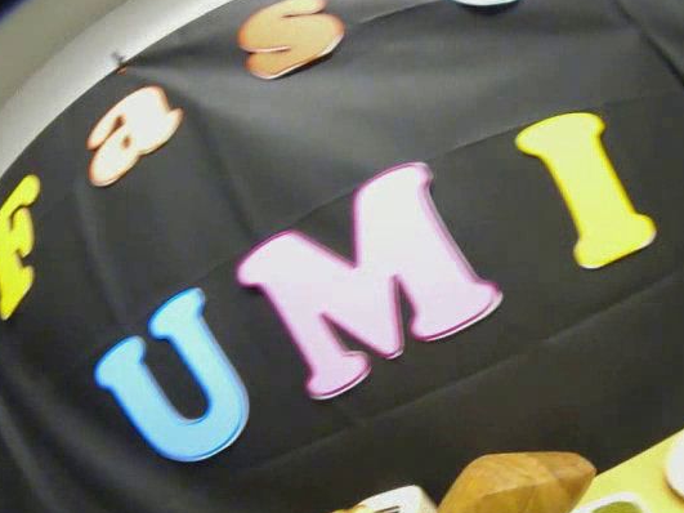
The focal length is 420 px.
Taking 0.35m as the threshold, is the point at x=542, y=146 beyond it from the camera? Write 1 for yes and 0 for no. 1
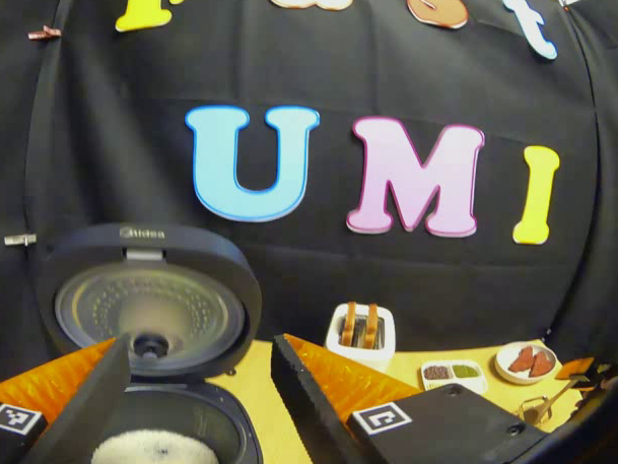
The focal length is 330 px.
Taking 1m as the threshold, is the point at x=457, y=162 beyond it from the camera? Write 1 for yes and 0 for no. 0
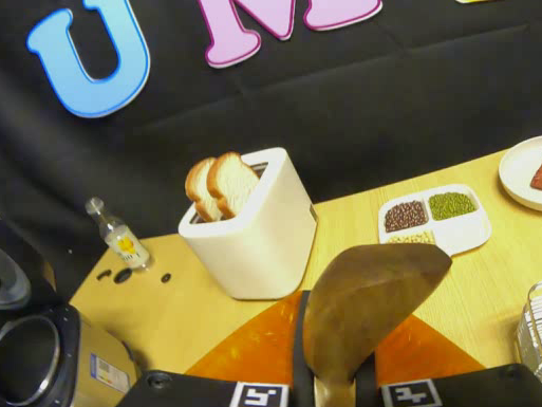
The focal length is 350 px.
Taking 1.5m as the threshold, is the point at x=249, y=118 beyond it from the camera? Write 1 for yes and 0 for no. 0
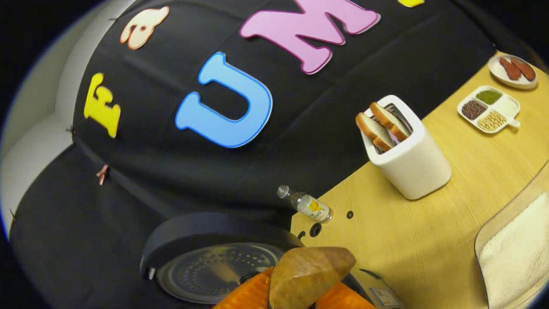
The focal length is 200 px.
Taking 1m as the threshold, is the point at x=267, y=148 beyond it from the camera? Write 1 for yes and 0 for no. 0
